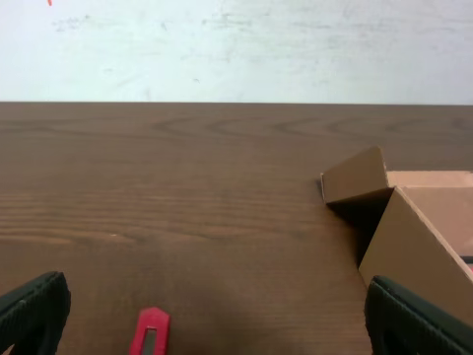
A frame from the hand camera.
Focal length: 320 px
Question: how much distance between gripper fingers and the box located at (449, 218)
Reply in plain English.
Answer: Distance from the claw tips to the box located at (449, 218) is estimated at 0.262 meters.

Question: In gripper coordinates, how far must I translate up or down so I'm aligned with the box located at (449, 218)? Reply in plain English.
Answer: The up/down move of the end effector in its own frame that lines it up with the box located at (449, 218) is 0.076 meters down.

